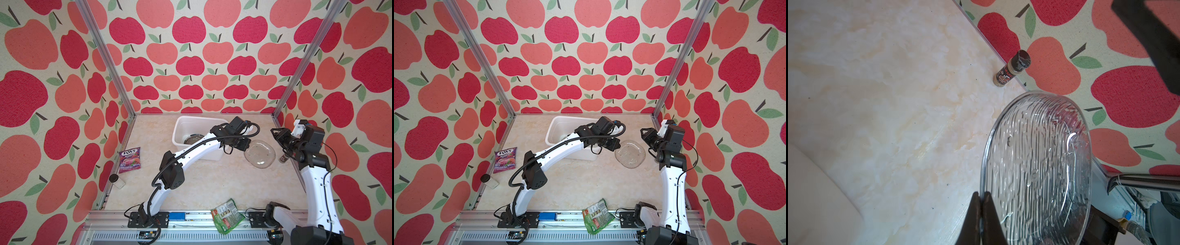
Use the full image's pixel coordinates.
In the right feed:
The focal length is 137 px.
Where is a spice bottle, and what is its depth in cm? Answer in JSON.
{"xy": [1011, 69], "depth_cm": 32.6}
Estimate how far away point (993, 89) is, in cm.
38.5
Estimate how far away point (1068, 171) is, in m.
0.15
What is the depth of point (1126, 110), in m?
0.37
